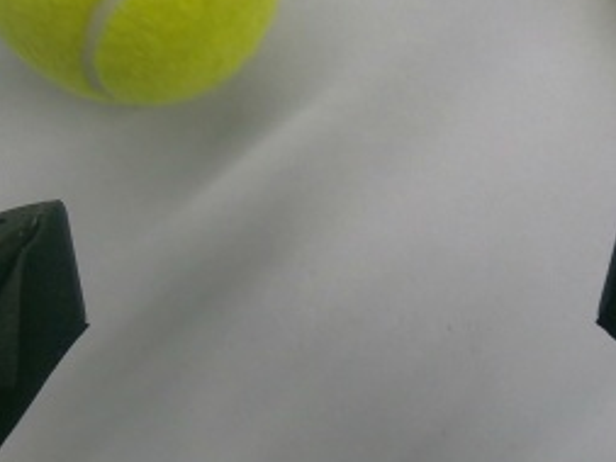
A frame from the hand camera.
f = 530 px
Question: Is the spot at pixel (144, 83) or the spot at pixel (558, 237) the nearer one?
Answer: The spot at pixel (144, 83).

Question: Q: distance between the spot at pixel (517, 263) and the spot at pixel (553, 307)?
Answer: 0.9 inches.

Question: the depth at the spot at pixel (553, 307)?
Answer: 7.5 inches.

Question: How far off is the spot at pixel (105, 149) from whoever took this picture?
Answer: 5.9 inches.

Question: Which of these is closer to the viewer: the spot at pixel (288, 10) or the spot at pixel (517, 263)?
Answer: The spot at pixel (288, 10).

